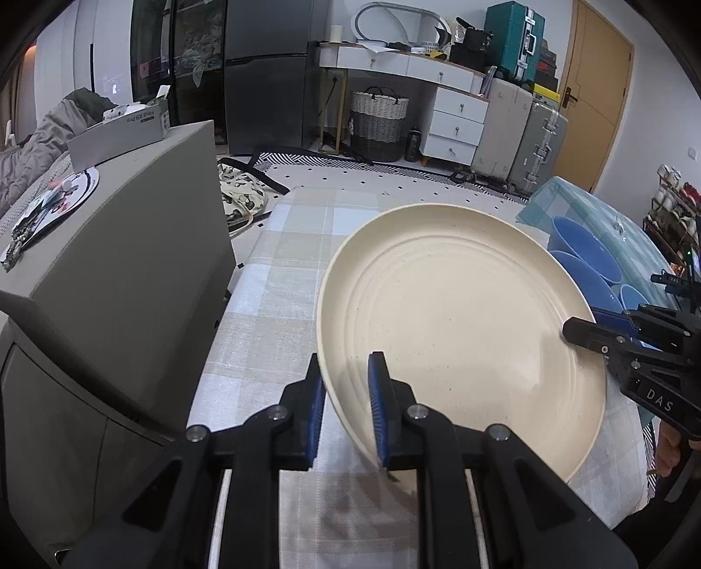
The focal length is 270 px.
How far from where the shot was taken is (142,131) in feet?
0.884

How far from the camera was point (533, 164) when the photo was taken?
1.382 meters

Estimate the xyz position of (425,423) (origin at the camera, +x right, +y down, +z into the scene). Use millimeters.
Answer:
(22, 38, 68)

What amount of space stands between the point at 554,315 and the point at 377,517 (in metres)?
0.203

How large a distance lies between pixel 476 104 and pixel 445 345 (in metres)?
1.709

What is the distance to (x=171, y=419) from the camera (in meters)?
0.325

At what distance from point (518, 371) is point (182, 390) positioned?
472 mm

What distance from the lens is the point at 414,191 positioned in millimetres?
1292

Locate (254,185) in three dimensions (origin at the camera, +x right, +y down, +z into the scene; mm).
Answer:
(-388, -432, 1011)

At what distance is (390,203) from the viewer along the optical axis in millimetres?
455

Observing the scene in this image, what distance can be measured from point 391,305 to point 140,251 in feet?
0.996

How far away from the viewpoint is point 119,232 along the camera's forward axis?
21.1 cm

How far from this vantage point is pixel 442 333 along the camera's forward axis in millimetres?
145

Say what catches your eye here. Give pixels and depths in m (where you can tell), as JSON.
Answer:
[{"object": "cream ridged plate", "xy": [460, 324], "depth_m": 0.149}, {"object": "laundry basket", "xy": [379, 124], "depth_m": 1.367}, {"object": "checked cloth", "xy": [281, 279], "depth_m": 0.307}, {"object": "grey cabinet", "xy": [132, 271], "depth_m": 0.243}, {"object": "light-blue cloth", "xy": [614, 218]}]

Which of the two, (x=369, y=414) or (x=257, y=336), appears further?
(x=257, y=336)

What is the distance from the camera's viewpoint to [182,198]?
1.118 feet

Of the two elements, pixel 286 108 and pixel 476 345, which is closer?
pixel 476 345

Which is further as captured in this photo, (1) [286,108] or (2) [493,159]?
(2) [493,159]
